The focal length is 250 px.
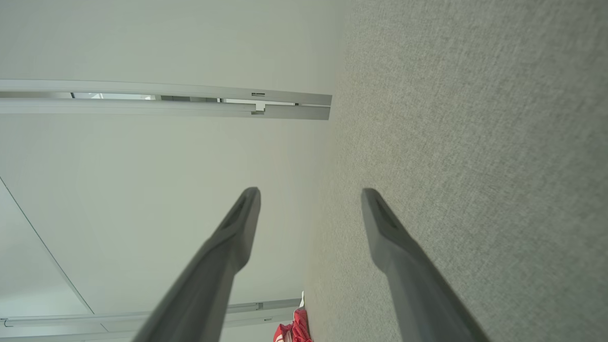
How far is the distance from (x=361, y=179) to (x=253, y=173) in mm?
599

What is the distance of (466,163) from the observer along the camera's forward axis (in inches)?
5.65

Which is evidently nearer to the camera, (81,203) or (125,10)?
(125,10)

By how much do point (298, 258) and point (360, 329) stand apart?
841 millimetres

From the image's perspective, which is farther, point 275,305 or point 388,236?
point 275,305

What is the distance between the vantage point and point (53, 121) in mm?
669

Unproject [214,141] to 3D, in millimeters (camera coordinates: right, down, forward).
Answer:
(-266, -87, 755)

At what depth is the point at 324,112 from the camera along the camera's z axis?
75.3 cm

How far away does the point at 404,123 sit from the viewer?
0.20 meters

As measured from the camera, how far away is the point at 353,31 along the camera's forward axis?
0.31 meters

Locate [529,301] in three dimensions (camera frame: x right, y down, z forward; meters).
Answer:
(0.104, 0.060, 0.113)

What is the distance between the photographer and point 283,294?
122.6 centimetres

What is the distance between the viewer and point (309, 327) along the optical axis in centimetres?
58.9

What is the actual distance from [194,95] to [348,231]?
1.903 feet

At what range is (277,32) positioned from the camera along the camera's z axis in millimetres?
624

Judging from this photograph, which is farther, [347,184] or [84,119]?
[84,119]

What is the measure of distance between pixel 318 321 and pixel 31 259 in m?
1.13
